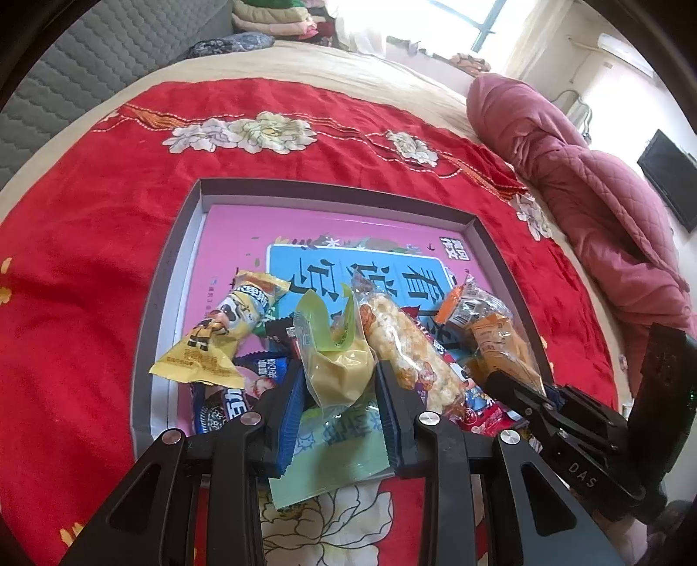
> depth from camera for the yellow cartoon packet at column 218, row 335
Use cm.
10.9
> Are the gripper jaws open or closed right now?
Open
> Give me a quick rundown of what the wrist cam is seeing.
A shallow box of assorted wrapped snacks sits on a red floral cloth spread over a bed, with a black gripper reaching in from the bottom of the view. A pink quilt is bunched up on the right, and there's a bright window and a wall-mounted screen in the background.
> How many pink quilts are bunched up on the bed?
Just one
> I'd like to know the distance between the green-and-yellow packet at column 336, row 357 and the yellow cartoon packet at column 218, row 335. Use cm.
5.3
